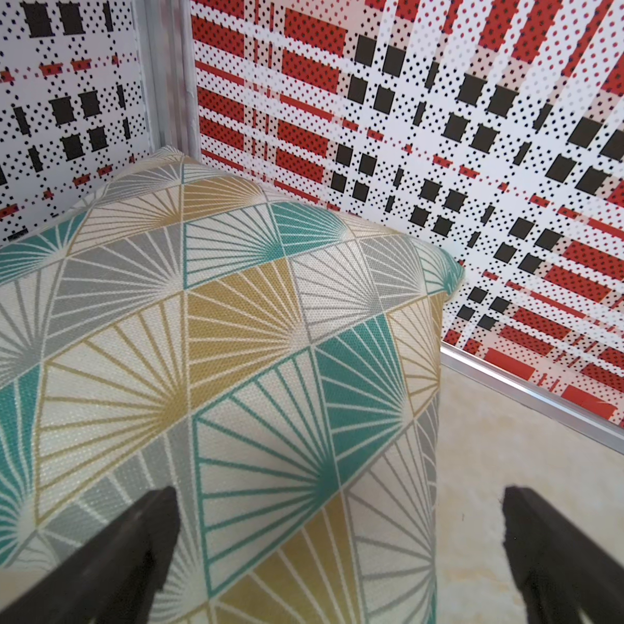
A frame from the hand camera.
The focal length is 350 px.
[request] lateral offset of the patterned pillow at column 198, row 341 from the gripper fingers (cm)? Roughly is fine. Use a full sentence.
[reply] To line the gripper up with the patterned pillow at column 198, row 341, it needs to move 8 centimetres to the left.
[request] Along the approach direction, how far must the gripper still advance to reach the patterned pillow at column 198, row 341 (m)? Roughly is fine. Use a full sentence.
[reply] Counting only the direction the gripper points, the patterned pillow at column 198, row 341 is ahead of the jaw tips by 0.10 metres.
